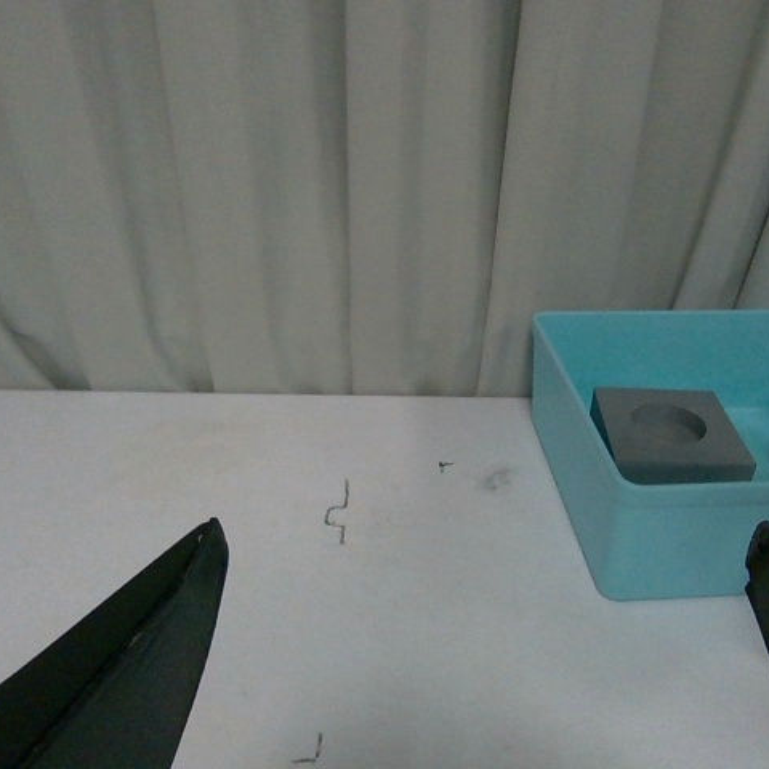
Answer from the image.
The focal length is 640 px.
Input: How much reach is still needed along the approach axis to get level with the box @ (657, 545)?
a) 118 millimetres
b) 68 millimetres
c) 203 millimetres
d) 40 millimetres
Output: c
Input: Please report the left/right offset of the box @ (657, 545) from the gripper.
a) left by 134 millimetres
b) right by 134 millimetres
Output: b
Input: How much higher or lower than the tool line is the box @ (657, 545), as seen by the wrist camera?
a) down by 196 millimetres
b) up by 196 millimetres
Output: a
